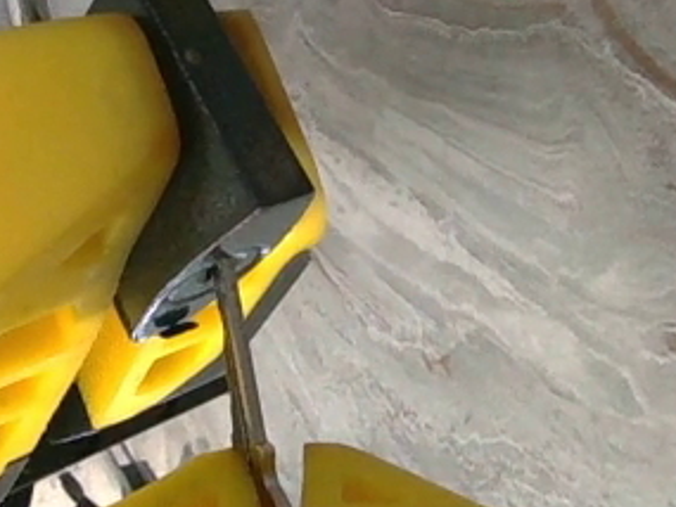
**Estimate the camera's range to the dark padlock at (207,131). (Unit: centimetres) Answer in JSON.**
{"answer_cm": 8.3}

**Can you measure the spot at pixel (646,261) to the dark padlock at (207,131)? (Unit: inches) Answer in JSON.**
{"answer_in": 3.0}

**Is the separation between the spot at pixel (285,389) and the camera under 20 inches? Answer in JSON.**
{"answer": true}

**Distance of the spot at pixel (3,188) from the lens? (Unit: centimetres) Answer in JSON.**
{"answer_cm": 8.1}

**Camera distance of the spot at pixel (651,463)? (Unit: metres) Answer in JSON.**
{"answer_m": 0.144}

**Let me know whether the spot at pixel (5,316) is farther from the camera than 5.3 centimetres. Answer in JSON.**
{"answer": true}

